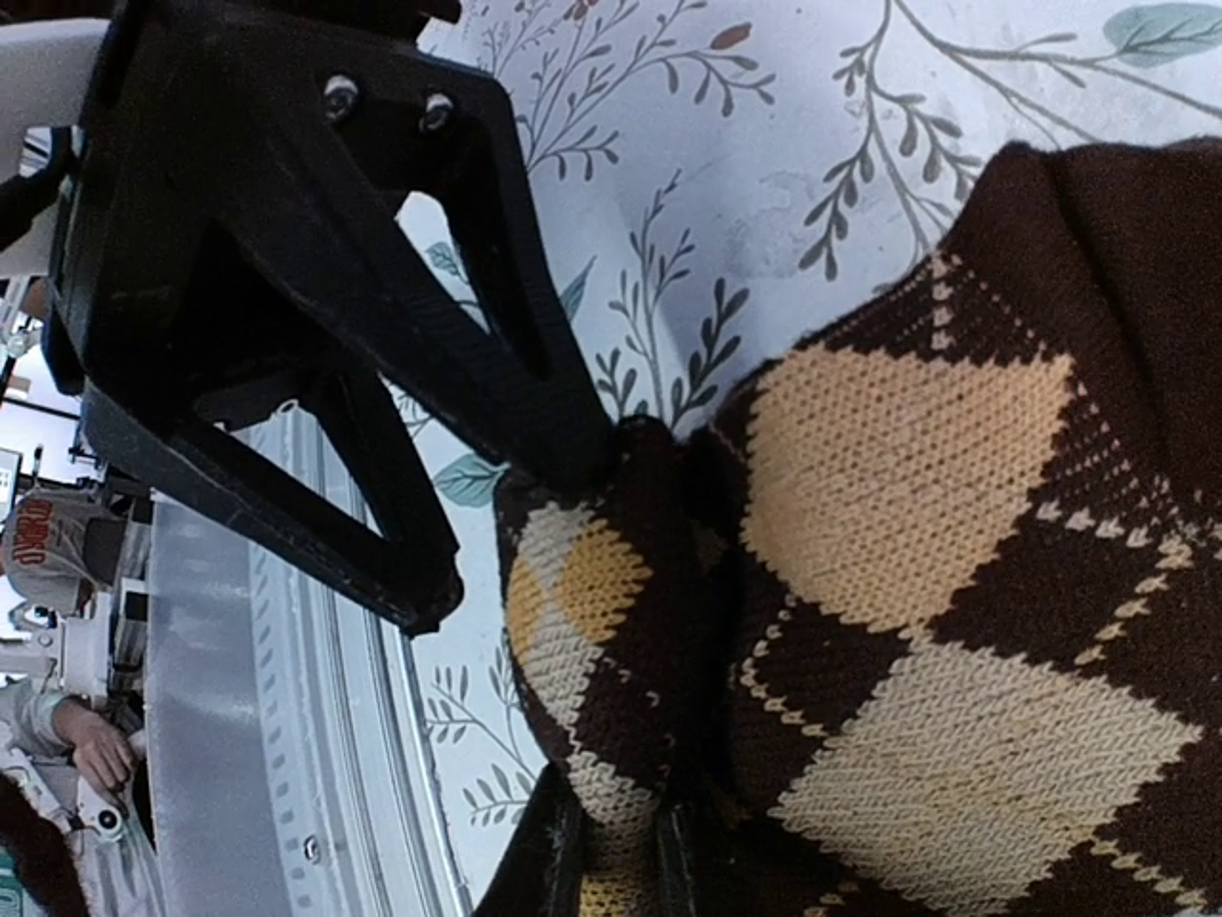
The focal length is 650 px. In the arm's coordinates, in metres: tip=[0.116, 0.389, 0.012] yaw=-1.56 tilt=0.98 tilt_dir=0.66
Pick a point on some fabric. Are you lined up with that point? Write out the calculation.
Fabric: at (909, 602)
Spot straight below the gripper: (622, 787)
Error right in the picture ≈ 0.049 m
Error up in the picture ≈ 0.026 m
Picture right, in the arm's axes = (cos(yaw), sin(yaw)) = (cos(-1.56), sin(-1.56)) = (0.011, -1.000)
Picture up, in the arm's axes = (-sin(yaw), cos(yaw)) = (1.000, 0.011)
Move = error right × picture right + error up × picture up = 0.049 × (0.011, -1.000) + 0.026 × (1.000, 0.011) = (0.027, -0.049) m
Goal = tip + move = (0.116, 0.389) + (0.027, -0.049) = (0.143, 0.340) m
Length of the move = √(0.027² + (-0.049)²) = 0.056 m
Lined up (within 0.02 m)? 0.056 ≥ 0.02, so no
